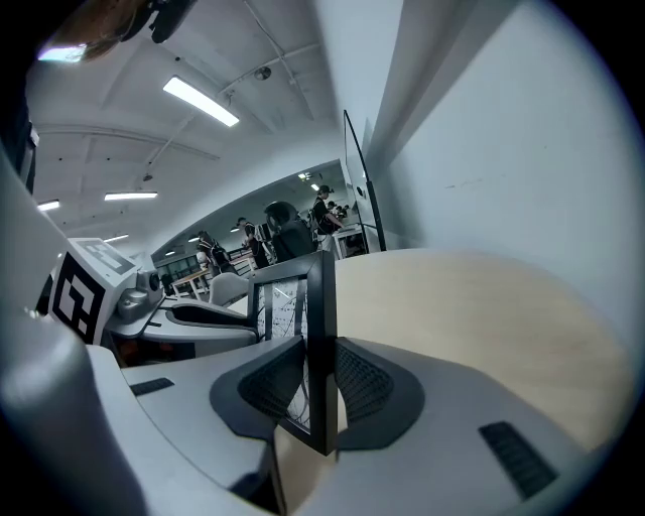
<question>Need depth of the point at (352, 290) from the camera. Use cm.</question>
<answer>47</answer>
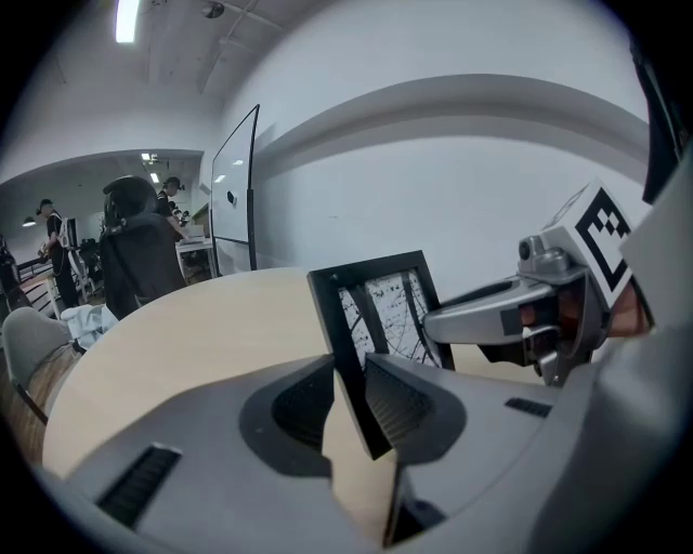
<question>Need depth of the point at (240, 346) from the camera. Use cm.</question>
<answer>27</answer>
